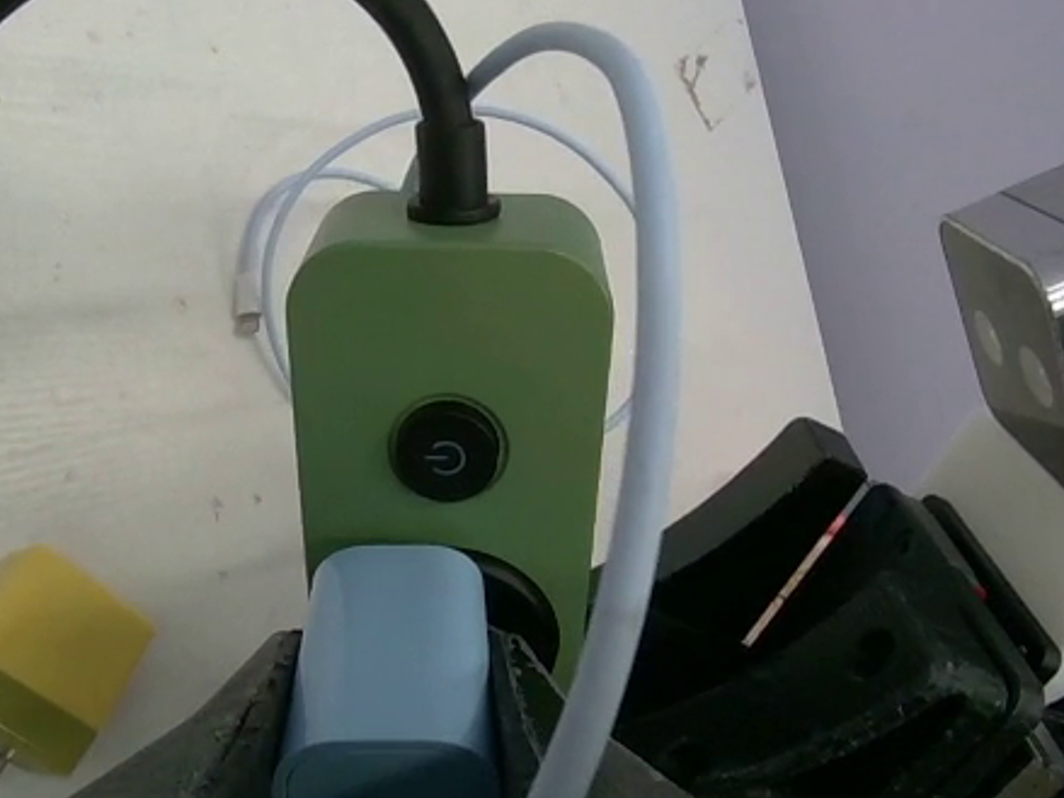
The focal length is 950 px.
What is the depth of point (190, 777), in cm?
9.1
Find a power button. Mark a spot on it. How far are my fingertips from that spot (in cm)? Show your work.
Where the fingertips would meet: at (402, 649), depth: about 14.8 cm
Power button: at (439, 452), depth: about 13.6 cm
Ahead = object depth - fingertip depth = 13.6 - 14.8 = -1.2 cm
Right of the fingertips: about 0.6 cm
Down from the fingertips: about -3.0 cm
Total distance = sqrt(ahead^2 + right^2 + down^2) = sqrt((-1.2)^2 + 0.6^2 + (-3.0)^2) = 3.3 cm
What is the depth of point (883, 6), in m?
0.607
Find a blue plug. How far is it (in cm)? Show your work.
Pixel: (386, 789)
Edges: (279, 759), (495, 759)
Size in the image = 495 - 279 = 216 px
True size: about 2.5 cm
Distance = focal length * true size / size in the image = 950 * 2.5 / 216 = 11.0 cm
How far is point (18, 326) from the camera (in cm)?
26.0
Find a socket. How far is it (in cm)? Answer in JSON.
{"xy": [452, 389], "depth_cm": 13.2}
